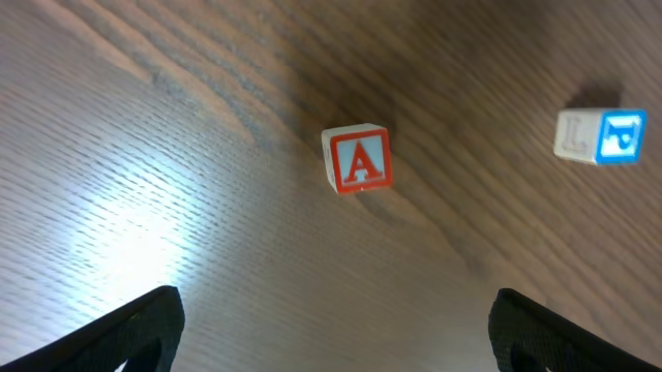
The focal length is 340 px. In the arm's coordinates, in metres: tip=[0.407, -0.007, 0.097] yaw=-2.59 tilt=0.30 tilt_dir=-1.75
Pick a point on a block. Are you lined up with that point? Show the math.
Block: at (598, 132)
Where the gripper would land: (295, 201)
Gap right in the image ≈ 0.167 m
Gap up in the image ≈ 0.043 m
Image right, in the arm's axes = (cos(yaw), sin(yaw)) = (cos(-2.59), sin(-2.59)) = (-0.852, -0.524)
Image up, in the arm's axes = (-sin(yaw), cos(yaw)) = (0.524, -0.852)
Move = gap right * image right + gap up * image up = 0.167 * (-0.852, -0.524) + 0.043 * (0.524, -0.852) = (-0.120, -0.124) m
New position = tip + move = (0.407, -0.007) + (-0.120, -0.124) = (0.287, -0.131) m
Distance to move = sqrt((-0.120)^2 + (-0.124)^2) = 0.173 m
Lined up (within 0.02 m)? 0.173 >= 0.02, so no
